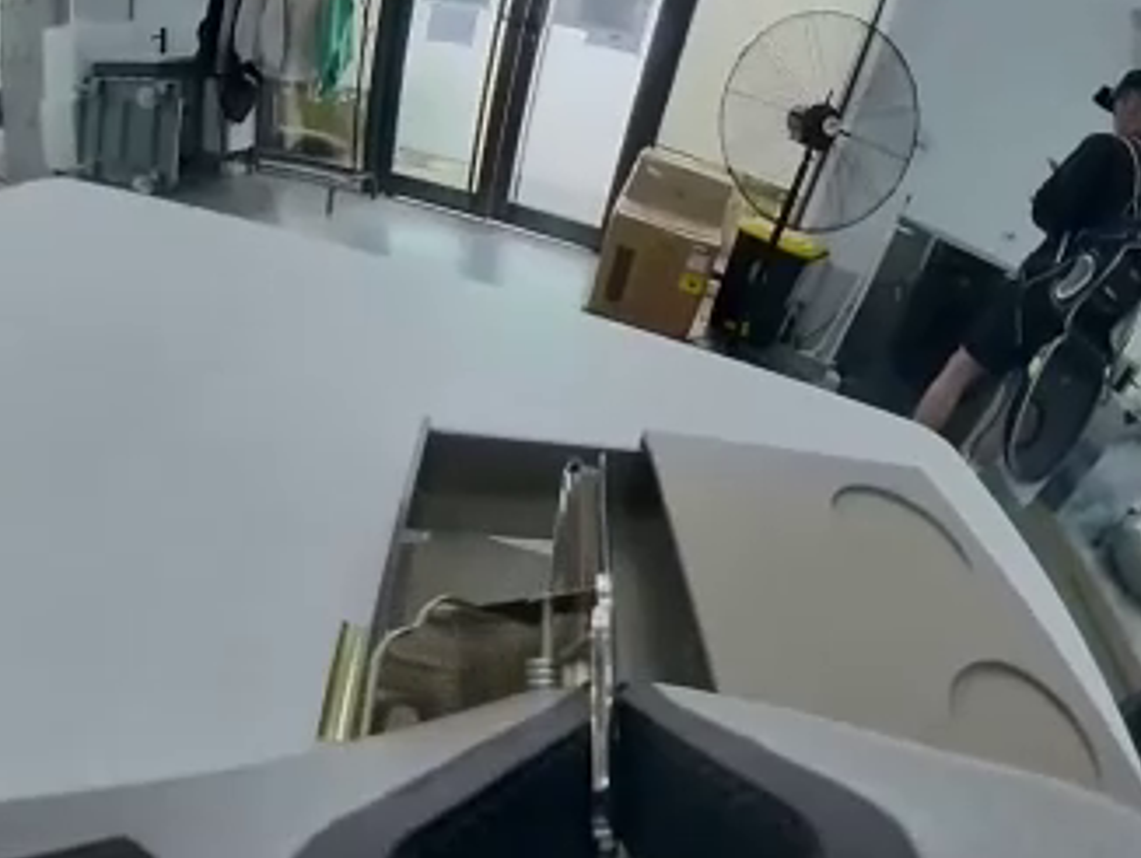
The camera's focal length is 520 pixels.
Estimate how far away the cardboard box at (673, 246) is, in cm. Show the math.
Actual size ≈ 47.5 cm
Endpoints: (608, 230), (716, 257)
Size in the image = √((716 - 608)² + (257 - 230)²) = 111 px
Depth = focal length · actual size / size in the image = 520 · 47.5 / 111 = 222.5 cm
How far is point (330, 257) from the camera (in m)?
0.400
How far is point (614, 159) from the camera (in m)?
2.756
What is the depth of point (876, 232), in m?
2.231
